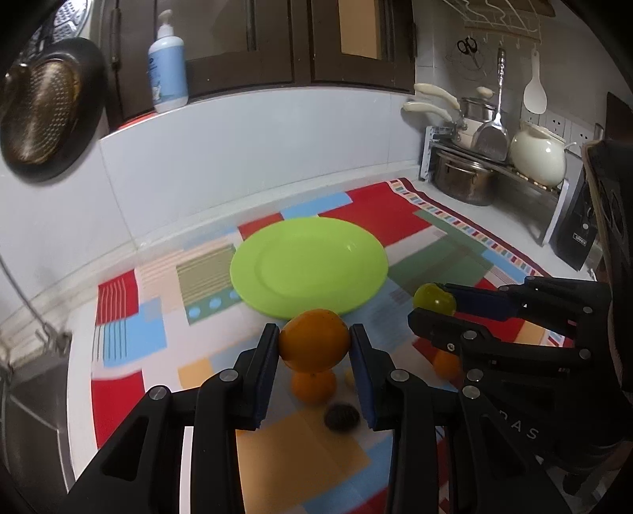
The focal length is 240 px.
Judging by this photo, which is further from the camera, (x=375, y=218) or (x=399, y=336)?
(x=375, y=218)

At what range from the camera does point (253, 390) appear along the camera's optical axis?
0.234 ft

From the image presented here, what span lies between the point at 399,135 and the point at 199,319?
1.935ft

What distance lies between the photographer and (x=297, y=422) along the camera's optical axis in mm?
185

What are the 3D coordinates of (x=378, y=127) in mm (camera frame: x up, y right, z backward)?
(322, 148, -476)

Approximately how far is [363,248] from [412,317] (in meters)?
0.23

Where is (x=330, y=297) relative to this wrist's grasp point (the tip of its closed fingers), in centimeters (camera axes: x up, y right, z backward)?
(0.0, 2.0, -16.1)

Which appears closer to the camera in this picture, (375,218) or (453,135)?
(375,218)

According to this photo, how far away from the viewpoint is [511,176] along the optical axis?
378mm

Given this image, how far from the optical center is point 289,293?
304mm

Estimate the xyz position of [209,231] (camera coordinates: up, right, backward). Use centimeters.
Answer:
(6.5, -18.3, -39.3)

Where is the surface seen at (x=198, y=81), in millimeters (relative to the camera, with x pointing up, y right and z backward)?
(325, -201, -293)

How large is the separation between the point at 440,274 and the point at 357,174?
302 mm

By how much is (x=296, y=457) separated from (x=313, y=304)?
17.1cm

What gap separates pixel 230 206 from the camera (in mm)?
406

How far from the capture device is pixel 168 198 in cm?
33.4

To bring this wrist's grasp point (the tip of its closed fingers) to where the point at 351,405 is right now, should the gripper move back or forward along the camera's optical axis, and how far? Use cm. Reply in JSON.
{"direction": "forward", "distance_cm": 4.8}

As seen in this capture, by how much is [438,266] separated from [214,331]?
32.7 centimetres

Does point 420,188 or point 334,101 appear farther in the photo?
point 420,188

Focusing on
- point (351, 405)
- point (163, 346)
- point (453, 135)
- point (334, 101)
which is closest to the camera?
point (351, 405)

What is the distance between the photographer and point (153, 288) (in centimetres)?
32.2

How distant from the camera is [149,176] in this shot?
295 millimetres

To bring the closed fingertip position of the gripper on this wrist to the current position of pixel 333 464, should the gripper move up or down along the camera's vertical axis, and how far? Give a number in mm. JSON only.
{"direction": "down", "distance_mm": 129}

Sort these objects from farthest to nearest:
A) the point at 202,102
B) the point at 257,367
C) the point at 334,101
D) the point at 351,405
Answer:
the point at 334,101 > the point at 202,102 > the point at 351,405 > the point at 257,367

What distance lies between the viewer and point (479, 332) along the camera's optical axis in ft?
0.32

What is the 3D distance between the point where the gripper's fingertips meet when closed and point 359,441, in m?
0.13

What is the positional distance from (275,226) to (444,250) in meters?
0.29
